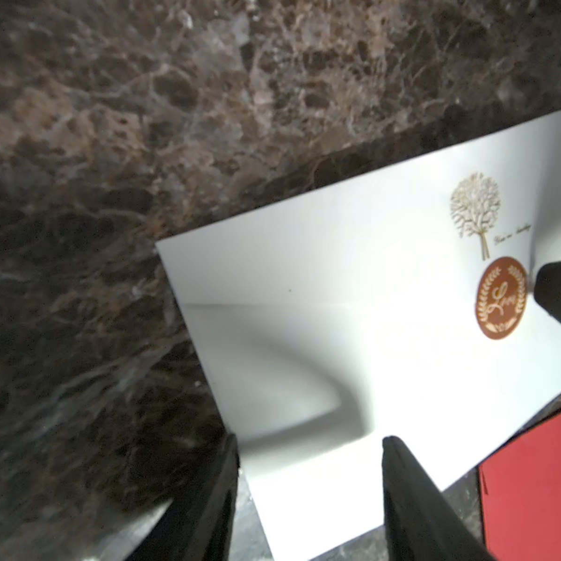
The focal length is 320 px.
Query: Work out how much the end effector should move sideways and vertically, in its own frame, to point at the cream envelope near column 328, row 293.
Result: right by 0.8 centimeters / up by 3.7 centimeters
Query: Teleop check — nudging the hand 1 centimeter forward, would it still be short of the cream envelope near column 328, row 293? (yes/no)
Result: yes
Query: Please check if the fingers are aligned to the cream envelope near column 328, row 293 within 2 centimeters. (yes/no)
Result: no
